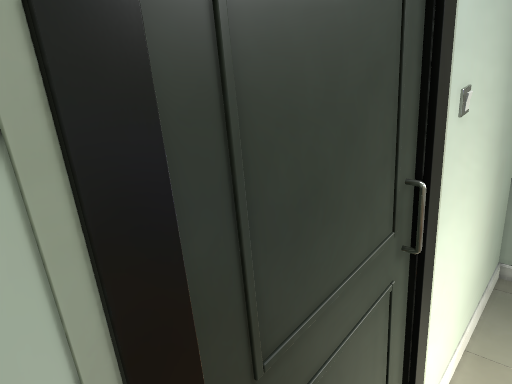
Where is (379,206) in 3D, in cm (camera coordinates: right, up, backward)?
(29.1, -3.4, -99.9)

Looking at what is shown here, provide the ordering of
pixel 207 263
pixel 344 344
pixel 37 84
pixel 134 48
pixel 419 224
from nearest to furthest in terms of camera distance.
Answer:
1. pixel 37 84
2. pixel 134 48
3. pixel 207 263
4. pixel 344 344
5. pixel 419 224

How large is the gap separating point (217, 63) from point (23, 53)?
24.2cm

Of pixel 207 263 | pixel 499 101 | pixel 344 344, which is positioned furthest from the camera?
pixel 499 101

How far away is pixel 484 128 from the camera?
1.595 metres

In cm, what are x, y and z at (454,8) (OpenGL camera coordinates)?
(48.6, 44.9, -103.6)

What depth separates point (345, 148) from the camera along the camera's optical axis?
0.812 m

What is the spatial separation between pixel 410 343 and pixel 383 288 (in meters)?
0.359

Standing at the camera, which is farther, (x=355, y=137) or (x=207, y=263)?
(x=355, y=137)

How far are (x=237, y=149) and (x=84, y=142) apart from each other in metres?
0.236

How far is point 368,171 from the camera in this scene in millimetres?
914

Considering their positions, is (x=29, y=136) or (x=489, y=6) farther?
(x=489, y=6)

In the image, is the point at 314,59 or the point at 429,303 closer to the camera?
the point at 314,59

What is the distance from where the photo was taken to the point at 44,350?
1.222 feet

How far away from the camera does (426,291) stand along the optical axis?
131.1 cm

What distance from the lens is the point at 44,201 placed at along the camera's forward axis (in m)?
0.344

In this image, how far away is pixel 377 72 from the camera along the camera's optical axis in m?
0.862

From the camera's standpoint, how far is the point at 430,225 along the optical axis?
3.983 ft

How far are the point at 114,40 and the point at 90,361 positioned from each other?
0.974ft

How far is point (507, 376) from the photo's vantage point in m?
1.905

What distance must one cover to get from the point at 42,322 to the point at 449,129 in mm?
1182

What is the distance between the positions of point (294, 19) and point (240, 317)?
449mm

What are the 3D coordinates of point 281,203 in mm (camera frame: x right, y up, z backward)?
(41, -18, -675)
